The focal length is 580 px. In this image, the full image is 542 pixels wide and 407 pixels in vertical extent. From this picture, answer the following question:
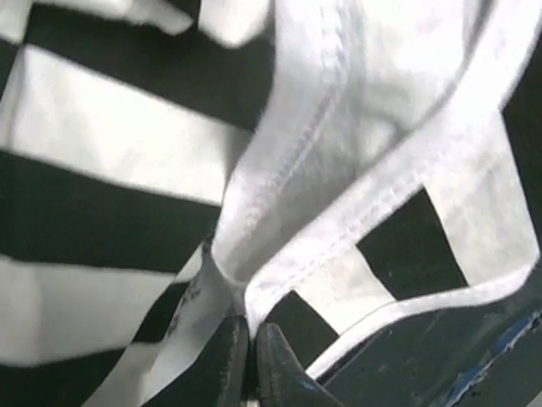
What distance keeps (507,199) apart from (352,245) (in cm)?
3.6

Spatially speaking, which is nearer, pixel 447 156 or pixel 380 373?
pixel 447 156

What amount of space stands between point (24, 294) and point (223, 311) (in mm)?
72

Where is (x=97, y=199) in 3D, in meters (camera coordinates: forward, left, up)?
(0.112, 0.034, 0.001)

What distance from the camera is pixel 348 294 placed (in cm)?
14.8

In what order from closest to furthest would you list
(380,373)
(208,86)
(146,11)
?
(146,11) → (208,86) → (380,373)

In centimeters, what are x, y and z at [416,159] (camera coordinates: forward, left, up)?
(11.8, -2.9, 0.9)

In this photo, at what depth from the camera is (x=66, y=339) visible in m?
0.113

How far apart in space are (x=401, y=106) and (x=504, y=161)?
30 millimetres

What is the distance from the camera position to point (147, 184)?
0.388ft

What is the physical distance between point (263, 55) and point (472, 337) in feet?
0.566

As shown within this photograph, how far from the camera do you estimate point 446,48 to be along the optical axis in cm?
10.5

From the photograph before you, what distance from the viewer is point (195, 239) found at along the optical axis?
0.425 ft

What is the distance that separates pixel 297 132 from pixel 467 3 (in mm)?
37

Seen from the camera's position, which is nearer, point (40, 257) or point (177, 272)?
point (40, 257)

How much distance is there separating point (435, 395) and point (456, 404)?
1.7 cm

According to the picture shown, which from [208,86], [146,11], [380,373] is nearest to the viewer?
[146,11]

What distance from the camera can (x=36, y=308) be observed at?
0.353 feet

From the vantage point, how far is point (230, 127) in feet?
0.423

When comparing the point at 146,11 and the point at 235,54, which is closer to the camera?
the point at 146,11

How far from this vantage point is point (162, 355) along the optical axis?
0.163 metres

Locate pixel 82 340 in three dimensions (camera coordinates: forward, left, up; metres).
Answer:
(0.116, 0.039, -0.028)

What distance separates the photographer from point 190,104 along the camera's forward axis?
0.398 ft
